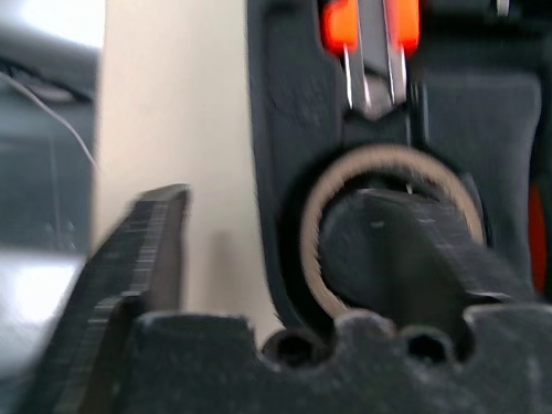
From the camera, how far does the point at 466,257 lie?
7.4 cm

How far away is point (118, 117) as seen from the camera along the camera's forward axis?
13.0cm

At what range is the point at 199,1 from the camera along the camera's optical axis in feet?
0.447

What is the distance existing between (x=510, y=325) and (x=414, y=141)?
6.9 centimetres

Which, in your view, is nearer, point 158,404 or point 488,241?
point 158,404

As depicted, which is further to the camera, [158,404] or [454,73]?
[454,73]

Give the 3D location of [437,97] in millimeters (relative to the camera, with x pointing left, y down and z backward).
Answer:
(-45, -31, -125)

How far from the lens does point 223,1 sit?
0.137 m

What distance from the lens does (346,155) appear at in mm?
122

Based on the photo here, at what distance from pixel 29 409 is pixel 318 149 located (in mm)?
89

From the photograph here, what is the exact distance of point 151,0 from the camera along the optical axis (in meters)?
0.135

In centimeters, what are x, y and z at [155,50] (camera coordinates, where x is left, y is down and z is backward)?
(3.8, -5.0, -13.3)

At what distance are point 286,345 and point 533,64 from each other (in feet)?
0.385

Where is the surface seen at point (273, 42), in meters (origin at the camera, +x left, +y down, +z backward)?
(0.001, -0.046, -0.121)

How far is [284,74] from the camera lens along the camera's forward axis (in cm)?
12.0

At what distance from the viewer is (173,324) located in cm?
6.2

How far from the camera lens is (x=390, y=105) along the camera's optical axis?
128 mm

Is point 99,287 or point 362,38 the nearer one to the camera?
point 99,287

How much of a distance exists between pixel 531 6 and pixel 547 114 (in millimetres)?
35

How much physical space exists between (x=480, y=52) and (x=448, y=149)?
38 mm

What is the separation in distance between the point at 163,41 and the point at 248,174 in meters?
0.051
